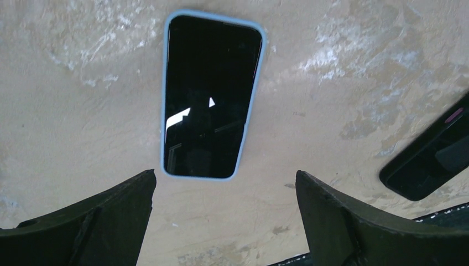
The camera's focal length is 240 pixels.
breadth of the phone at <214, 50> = 74 millimetres.
